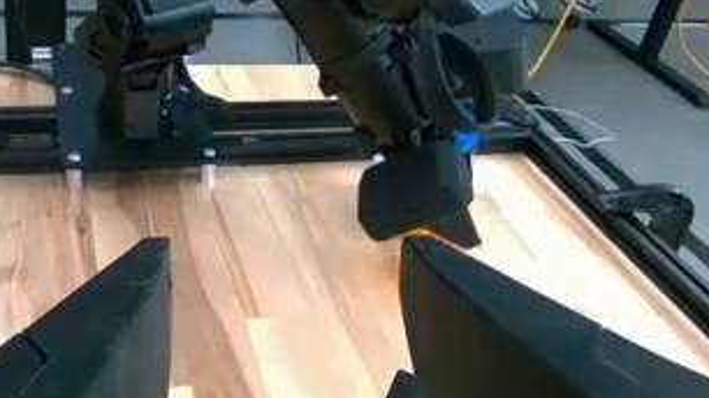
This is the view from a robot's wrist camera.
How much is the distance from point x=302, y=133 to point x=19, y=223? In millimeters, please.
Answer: 253
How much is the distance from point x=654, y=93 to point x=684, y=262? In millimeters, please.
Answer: 2602
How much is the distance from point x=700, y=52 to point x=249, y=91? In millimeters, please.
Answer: 3233
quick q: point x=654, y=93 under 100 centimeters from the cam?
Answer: nope
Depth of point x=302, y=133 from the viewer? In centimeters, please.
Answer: 65.5
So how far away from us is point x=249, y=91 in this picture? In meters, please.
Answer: 0.710
